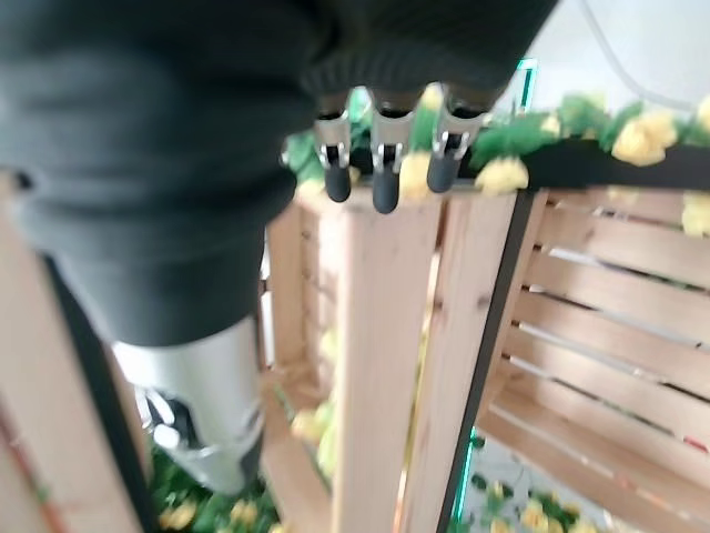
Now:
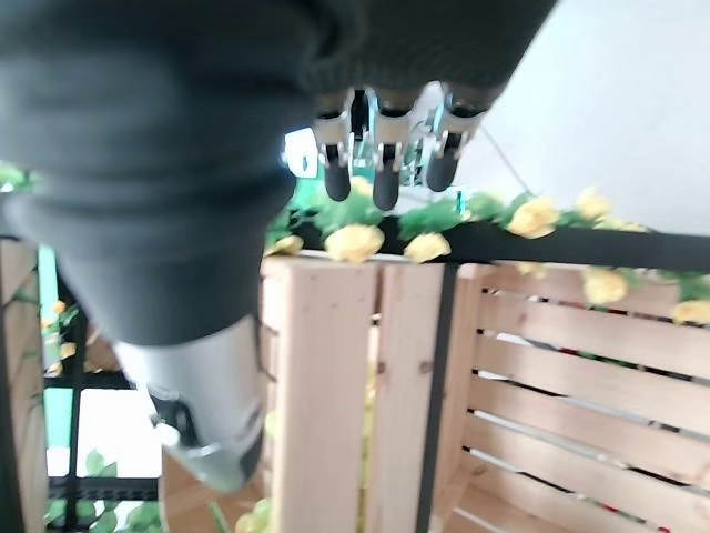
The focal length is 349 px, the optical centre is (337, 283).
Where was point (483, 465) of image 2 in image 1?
[521, 372]
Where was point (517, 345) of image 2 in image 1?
[576, 263]
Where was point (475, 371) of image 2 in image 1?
[526, 287]
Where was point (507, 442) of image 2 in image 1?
[549, 354]
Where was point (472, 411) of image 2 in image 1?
[516, 324]
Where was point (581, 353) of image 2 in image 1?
[647, 274]
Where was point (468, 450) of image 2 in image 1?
[508, 358]
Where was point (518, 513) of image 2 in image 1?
[551, 415]
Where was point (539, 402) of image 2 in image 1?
[591, 321]
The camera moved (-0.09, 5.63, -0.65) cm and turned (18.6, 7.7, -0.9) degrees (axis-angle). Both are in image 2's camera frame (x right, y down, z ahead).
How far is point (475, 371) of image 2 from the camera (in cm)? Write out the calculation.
In image 1: (526, 287)
Lens distortion: small
With the camera's turn undone = (526, 287) rotated by (-18.6, -7.7, 0.9) degrees = (477, 404)
Parallax in y = 404 − 371 = 33 px
Pixels from centre = 404 − 283 = 121 px
Depth = (focal length × move down − pixels from centre × move ahead) ÷ parallax = (349 × 5.63 − 121 × (-0.65)) ÷ 33 = (1964.87 − (-78.65)) ÷ 33 = 2043.52 ÷ 33 = 61.9 cm
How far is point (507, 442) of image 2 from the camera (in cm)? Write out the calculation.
In image 1: (549, 354)
Lens distortion: small
With the camera's turn undone = (549, 354) rotated by (-18.6, -7.7, 0.9) degrees = (509, 478)
Parallax in y = 478 − 442 = 36 px
Pixels from centre = 478 − 283 = 195 px
Depth = (focal length × move down − pixels from centre × move ahead) ÷ parallax = (349 × 5.63 − 195 × (-0.65)) ÷ 36 = (1964.87 − (-126.75)) ÷ 36 = 2091.62 ÷ 36 = 58.1 cm
